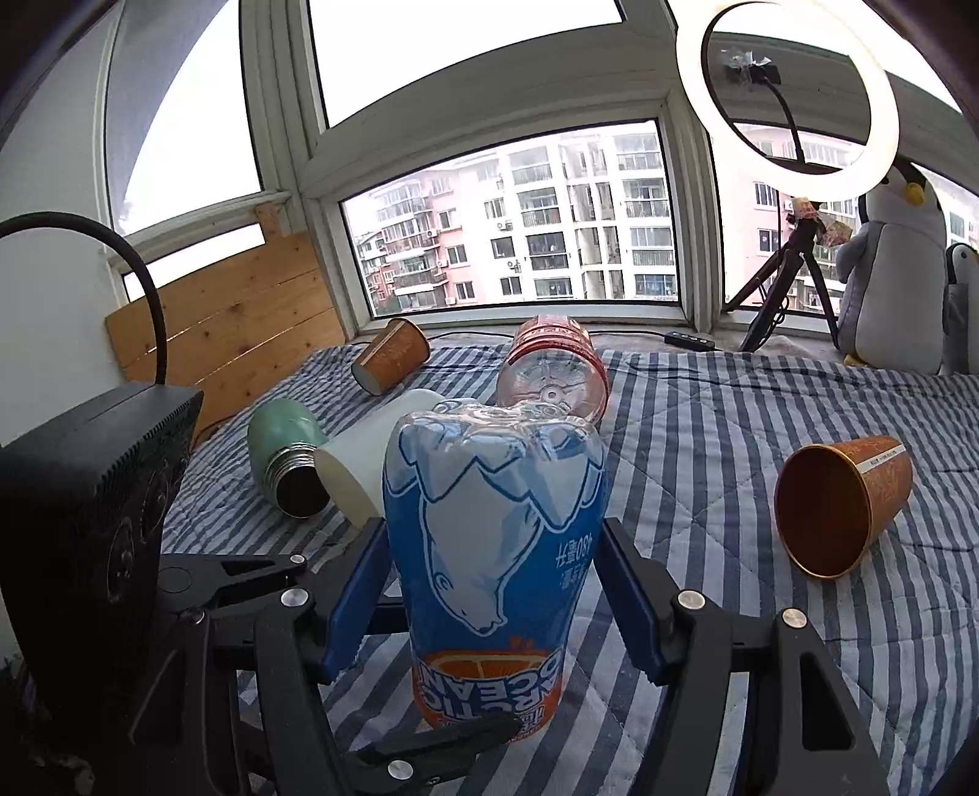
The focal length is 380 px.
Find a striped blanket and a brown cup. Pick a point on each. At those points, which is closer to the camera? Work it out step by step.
Striped blanket: at (698, 432), depth ≈ 27.6 cm
Brown cup: at (399, 346), depth ≈ 45.7 cm
Comparison: 27.6 < 45.7
Answer: striped blanket
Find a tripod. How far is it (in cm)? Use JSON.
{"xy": [787, 261], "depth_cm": 30.4}
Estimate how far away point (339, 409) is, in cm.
45.7
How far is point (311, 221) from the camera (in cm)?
66.5
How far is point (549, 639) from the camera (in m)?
0.103
